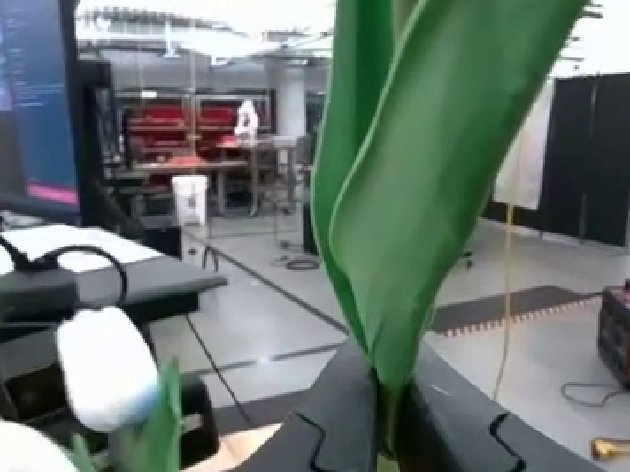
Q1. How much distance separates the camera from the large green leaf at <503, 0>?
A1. Around 6.7 centimetres.

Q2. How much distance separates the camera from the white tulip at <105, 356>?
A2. Around 20.6 centimetres.

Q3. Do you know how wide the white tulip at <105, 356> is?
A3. Around 3.1 centimetres.

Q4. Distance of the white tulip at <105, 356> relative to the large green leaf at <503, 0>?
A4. Around 18.3 centimetres.

